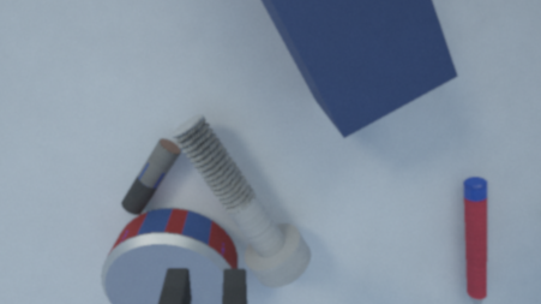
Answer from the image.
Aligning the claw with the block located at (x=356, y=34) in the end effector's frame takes 5.0 cm to the right and 7.8 cm up.
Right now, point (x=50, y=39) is 14.6 cm from the gripper tips.
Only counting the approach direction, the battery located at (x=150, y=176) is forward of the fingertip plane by 7.9 cm.
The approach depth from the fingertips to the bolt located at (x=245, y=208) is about 6.4 cm.
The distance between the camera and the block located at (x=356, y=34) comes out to 10.7 cm.
